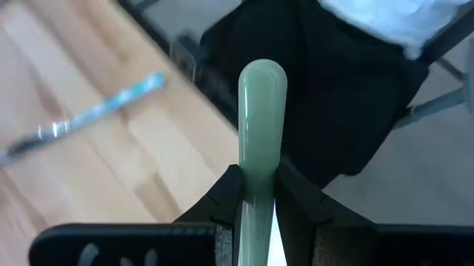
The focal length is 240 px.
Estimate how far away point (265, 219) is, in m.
0.104
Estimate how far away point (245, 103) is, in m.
0.094
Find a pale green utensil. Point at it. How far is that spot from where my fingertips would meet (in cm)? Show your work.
Where the fingertips would meet: at (260, 177), depth ≈ 11.0 cm
Pale green utensil: at (262, 80), depth ≈ 9.1 cm
Forward = object depth − fingertip depth = 9.1 − 11.0 = -1.9 cm
Right of the fingertips ≈ -0.1 cm
Down from the fingertips ≈ -4.0 cm
Straight-line distance = √(forward² + right² + down²) = √((-1.9)² + (-0.1)² + (-4.0)²) = 4.4 cm
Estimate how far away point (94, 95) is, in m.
0.283
